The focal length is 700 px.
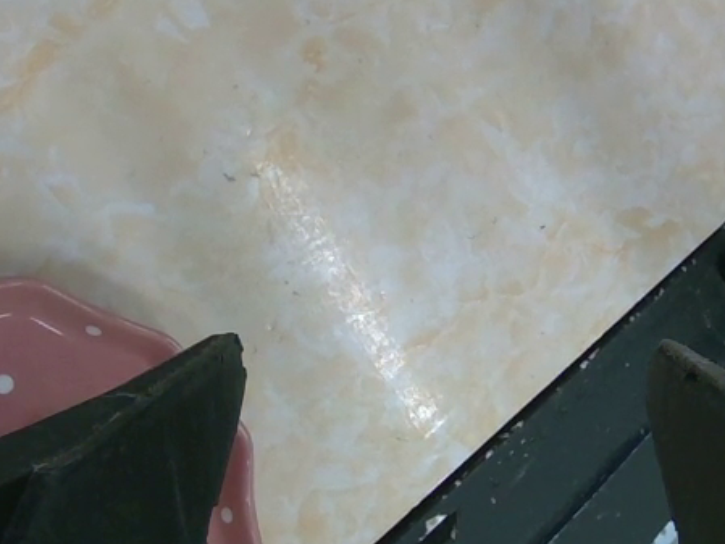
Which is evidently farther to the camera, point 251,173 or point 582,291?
point 582,291

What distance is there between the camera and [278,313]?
0.314m

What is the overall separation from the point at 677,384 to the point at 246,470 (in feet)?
0.651

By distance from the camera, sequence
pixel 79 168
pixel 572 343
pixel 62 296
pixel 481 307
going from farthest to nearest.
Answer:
pixel 572 343 → pixel 481 307 → pixel 79 168 → pixel 62 296

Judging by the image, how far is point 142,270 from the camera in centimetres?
29.3

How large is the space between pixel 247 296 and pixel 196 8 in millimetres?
125

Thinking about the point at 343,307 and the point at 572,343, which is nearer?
the point at 343,307

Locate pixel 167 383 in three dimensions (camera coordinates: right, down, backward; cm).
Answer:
(-3.2, 1.8, -11.8)

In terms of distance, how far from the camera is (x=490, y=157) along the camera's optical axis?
364 millimetres

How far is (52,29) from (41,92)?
26 millimetres

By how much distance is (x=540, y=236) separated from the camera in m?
0.375

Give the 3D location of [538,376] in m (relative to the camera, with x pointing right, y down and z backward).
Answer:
(0.096, 0.057, -0.371)

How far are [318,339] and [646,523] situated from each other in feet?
0.747

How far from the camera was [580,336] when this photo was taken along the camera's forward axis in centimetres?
38.3

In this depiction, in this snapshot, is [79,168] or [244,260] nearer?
[79,168]

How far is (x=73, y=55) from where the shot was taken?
0.286 meters

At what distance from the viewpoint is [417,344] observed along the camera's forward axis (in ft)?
1.120

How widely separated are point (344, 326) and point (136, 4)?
0.163 m

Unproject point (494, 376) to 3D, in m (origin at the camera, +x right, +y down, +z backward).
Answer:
(0.069, 0.055, -0.359)

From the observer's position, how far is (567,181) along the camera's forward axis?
1.262ft

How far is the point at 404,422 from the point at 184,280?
4.81 inches

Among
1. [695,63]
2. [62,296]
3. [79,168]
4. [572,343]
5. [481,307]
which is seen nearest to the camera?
[62,296]

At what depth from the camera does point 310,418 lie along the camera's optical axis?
0.318 metres
